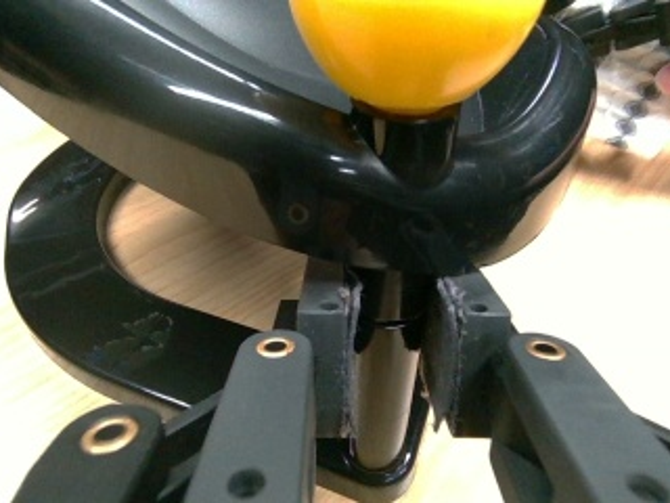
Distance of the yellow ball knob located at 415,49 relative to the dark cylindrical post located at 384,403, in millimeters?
72mm
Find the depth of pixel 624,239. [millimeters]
221mm
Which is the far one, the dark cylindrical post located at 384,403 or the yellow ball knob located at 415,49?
the dark cylindrical post
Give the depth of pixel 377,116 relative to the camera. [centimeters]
7cm
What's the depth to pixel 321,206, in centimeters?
8cm
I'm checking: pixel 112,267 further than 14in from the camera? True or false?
false
